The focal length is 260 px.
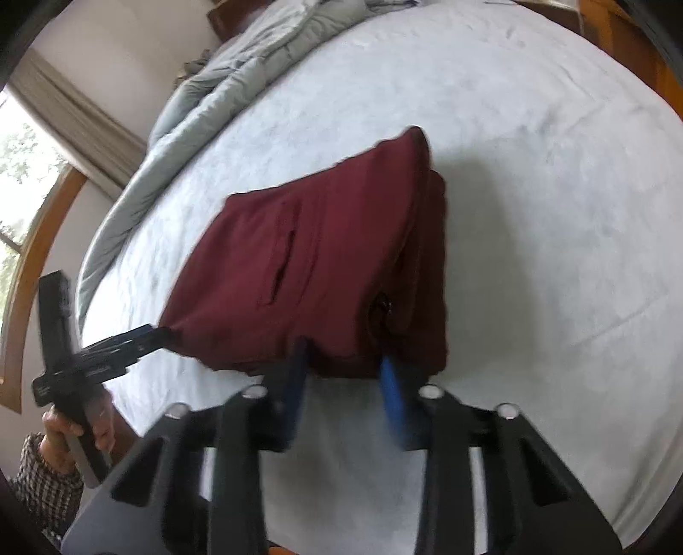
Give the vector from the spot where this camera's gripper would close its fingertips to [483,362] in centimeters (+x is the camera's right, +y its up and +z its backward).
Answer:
(9.0, -1.5, -2.0)

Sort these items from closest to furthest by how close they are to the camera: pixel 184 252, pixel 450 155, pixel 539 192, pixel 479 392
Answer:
pixel 479 392, pixel 539 192, pixel 450 155, pixel 184 252

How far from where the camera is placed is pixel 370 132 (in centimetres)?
32.4

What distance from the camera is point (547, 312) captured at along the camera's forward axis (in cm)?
13.9

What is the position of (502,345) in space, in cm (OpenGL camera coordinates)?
(10.4, -4.1, -14.7)

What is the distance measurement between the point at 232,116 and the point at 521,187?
0.889 meters

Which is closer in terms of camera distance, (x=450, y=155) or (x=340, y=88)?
(x=450, y=155)

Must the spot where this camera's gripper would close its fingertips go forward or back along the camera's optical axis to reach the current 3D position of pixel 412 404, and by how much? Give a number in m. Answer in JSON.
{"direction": "back", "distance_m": 0.052}

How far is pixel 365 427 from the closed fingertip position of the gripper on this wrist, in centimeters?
7.9

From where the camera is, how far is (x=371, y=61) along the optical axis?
47.7 centimetres

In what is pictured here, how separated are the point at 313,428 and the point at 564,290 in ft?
0.704

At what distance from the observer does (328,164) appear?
33.4 cm

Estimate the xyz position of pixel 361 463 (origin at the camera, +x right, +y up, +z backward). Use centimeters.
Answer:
(1.2, -13.0, -15.7)

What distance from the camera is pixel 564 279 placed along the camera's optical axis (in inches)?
5.46

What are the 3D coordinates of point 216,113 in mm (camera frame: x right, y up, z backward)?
(-419, 554, -658)

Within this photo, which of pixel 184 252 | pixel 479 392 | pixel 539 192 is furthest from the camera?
pixel 184 252

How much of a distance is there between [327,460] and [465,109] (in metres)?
0.403

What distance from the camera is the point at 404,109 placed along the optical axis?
1.029ft

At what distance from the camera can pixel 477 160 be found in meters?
0.214

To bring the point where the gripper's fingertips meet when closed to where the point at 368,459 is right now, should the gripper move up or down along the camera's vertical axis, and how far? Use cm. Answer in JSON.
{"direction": "down", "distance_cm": 8.9}

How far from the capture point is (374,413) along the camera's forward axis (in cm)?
17.0

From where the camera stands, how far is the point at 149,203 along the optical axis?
677 millimetres

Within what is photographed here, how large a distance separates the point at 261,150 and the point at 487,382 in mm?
545

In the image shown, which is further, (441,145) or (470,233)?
(441,145)

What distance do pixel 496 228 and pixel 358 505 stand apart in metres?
0.238

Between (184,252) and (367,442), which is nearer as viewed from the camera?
(367,442)

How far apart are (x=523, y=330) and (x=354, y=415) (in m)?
0.134
